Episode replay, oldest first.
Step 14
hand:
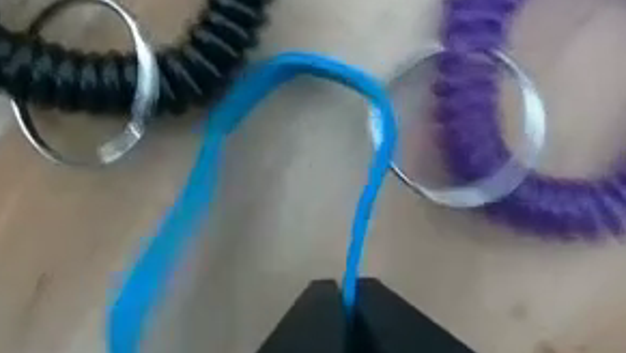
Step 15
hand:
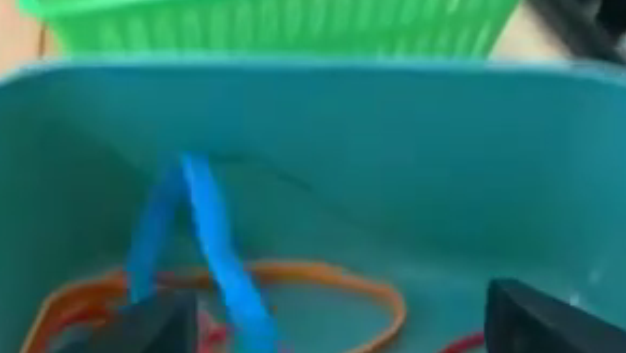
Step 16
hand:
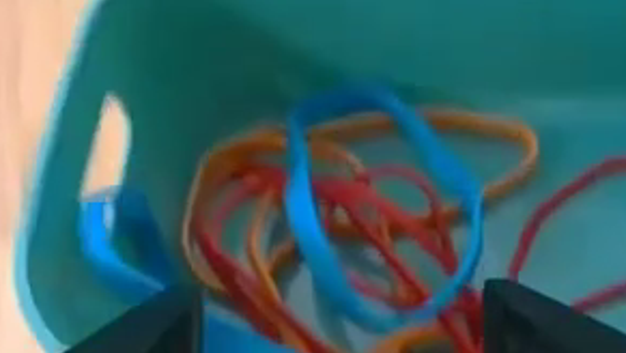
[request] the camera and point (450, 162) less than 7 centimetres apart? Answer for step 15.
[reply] no
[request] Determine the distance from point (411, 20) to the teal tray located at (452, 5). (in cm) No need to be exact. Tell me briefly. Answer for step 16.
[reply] Estimated: 1 centimetre.
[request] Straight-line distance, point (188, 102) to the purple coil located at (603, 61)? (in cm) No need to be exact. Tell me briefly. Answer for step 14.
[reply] 6 centimetres
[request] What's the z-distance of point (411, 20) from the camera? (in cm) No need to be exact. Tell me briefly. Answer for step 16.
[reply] About 17 centimetres.
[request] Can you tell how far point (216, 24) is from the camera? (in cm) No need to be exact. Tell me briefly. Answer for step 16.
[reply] Roughly 16 centimetres.
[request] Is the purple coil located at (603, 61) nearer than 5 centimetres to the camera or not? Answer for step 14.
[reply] no
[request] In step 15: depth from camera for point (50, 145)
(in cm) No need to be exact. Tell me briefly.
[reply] Depth: 15 centimetres.
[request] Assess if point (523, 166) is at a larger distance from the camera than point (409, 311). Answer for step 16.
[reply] yes
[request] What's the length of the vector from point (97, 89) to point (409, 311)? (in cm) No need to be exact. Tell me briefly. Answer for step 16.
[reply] That's roughly 8 centimetres.
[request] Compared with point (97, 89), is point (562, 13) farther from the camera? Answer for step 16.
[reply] yes
